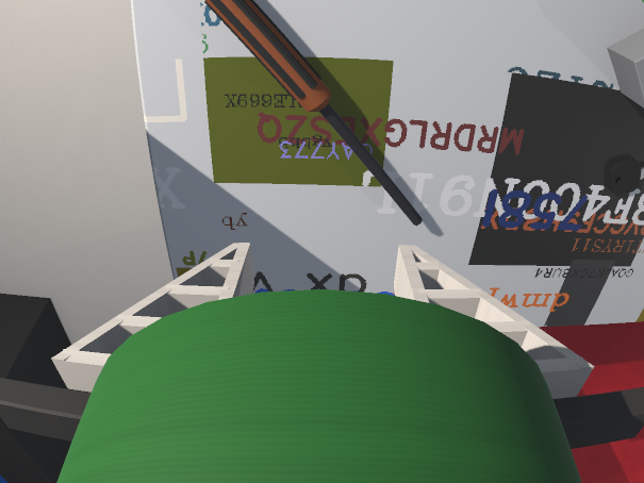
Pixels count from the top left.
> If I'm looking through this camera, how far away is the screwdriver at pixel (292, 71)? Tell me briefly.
It's 181 millimetres away.
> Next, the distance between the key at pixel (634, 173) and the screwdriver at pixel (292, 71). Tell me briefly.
My estimate is 192 millimetres.
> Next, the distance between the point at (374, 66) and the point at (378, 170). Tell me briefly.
Somewhere around 48 millimetres.
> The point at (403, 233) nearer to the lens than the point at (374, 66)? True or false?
false
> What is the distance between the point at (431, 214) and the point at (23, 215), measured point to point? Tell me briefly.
I get 1156 millimetres.
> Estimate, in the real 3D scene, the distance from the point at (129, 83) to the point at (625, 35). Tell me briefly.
approx 891 millimetres
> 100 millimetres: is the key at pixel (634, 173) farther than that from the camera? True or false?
true
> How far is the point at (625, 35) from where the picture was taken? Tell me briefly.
175 millimetres or so.
